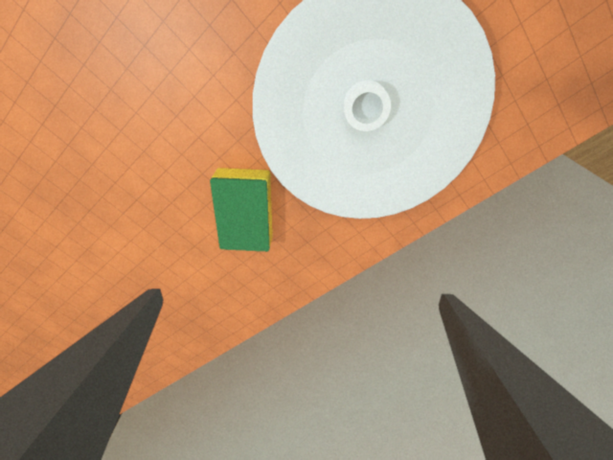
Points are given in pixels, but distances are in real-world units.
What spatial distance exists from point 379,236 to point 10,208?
1.671 feet

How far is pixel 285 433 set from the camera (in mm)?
837

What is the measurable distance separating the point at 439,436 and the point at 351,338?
1.095 ft

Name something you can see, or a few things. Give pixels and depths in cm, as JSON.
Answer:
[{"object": "plate", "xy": [420, 83], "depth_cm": 35.4}, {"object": "sponge", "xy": [242, 209], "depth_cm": 41.2}]

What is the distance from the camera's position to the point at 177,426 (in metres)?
1.194

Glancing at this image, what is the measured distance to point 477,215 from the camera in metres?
0.891

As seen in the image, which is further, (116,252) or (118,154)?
(116,252)

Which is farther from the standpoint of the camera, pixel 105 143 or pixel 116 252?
pixel 116 252

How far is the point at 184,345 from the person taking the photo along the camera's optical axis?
616mm

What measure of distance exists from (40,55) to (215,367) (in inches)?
46.32

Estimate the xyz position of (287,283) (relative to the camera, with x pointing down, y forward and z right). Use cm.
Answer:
(8.1, 52.1, -2.9)

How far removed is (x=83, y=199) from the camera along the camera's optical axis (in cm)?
45.5

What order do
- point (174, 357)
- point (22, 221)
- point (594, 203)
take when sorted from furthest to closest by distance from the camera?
point (594, 203) → point (174, 357) → point (22, 221)

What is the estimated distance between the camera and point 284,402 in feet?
2.996

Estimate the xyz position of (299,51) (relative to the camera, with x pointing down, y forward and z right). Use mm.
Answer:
(-176, 335, -7)

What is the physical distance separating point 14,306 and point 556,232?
1027 mm

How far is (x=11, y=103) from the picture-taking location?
15.26 inches

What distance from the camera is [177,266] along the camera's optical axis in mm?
513
